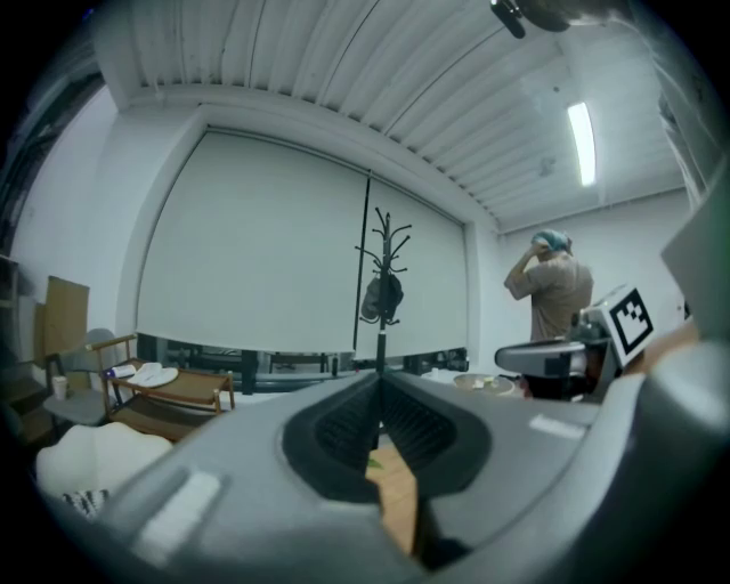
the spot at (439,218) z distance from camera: 2.16 meters
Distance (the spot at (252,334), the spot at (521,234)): 4.07 meters
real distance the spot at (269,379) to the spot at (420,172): 2.53 meters
